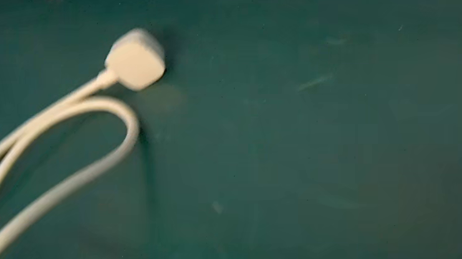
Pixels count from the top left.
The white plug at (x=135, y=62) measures 0.04 m across.
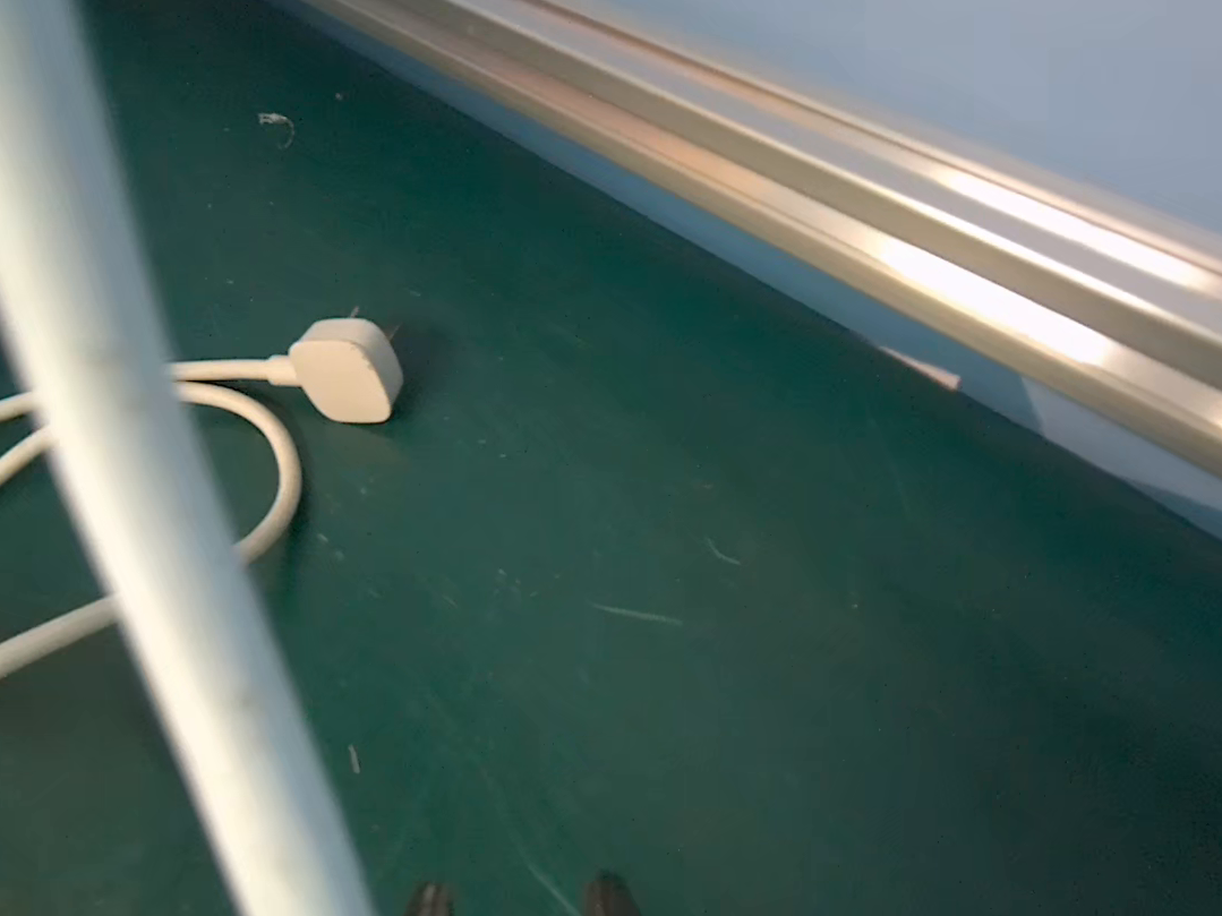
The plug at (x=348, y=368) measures 0.04 m across.
